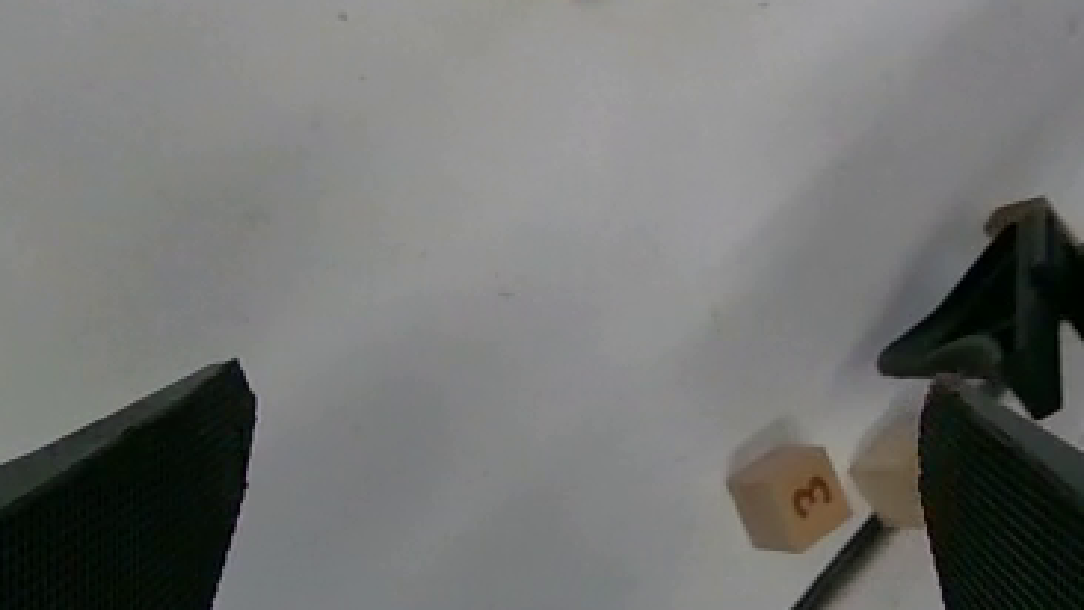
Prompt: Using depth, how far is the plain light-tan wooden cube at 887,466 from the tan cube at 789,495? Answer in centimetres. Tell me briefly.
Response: Approximately 5.8 cm.

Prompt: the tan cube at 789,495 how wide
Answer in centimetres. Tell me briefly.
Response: Just about 3.9 cm.

